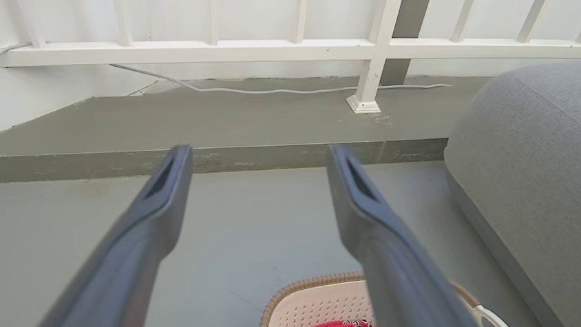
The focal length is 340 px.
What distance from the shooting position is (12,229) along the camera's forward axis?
23.57 inches

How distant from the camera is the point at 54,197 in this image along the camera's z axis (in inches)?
26.27

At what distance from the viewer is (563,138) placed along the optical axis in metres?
0.493

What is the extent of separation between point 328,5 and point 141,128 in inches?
24.61

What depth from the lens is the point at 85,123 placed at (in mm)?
753

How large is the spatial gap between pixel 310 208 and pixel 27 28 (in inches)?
27.82

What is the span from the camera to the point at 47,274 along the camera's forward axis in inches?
21.59

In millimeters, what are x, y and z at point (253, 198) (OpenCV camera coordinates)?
(-81, 76, 736)

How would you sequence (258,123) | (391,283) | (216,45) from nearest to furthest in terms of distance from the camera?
(391,283), (216,45), (258,123)

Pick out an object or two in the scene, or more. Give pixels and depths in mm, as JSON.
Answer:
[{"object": "basket", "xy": [303, 310], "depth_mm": 478}]

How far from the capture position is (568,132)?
491 mm

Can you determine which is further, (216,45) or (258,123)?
(258,123)

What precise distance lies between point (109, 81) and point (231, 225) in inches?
21.13

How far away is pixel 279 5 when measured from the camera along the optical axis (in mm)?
923

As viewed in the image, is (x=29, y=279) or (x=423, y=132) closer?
(x=29, y=279)

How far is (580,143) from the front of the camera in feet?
1.559

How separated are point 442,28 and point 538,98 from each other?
24.23 inches

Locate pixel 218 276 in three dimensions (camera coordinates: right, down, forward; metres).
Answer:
(-0.127, 0.199, 0.595)
